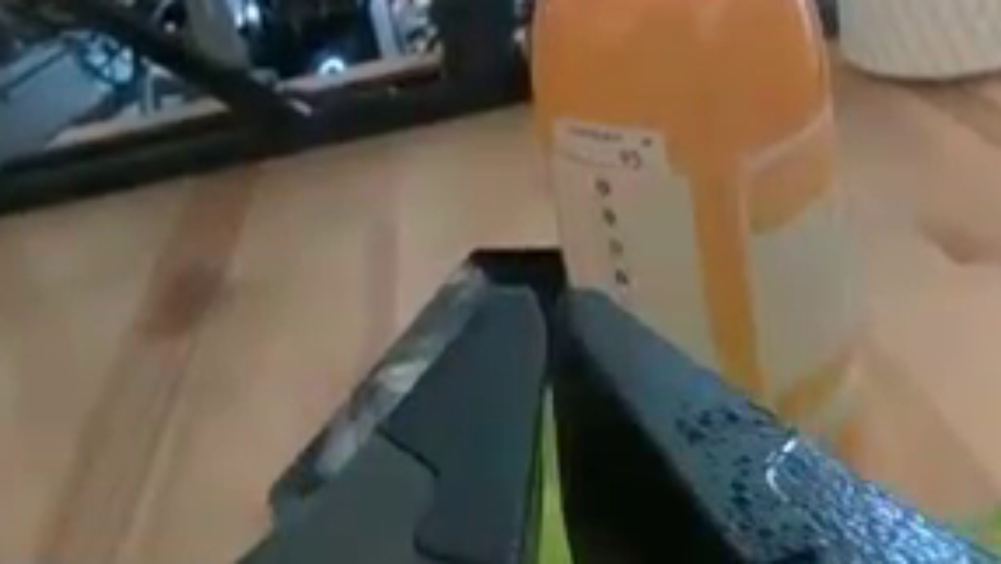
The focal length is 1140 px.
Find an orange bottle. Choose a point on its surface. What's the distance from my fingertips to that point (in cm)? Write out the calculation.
Where the fingertips would meet: pixel (578, 354), depth ≈ 10.9 cm
Orange bottle: pixel (684, 92), depth ≈ 30.0 cm
Ahead = object depth − fingertip depth = 30.0 − 10.9 = 19.1 cm
Right of the fingertips ≈ 4.6 cm
Down from the fingertips ≈ -3.6 cm
Straight-line distance = √(ahead² + right² + down²) = √(19.1² + 4.6² + (-3.6)²) = 20.0 cm
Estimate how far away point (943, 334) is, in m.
0.420
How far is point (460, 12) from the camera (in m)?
0.753
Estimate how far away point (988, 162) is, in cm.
54.2
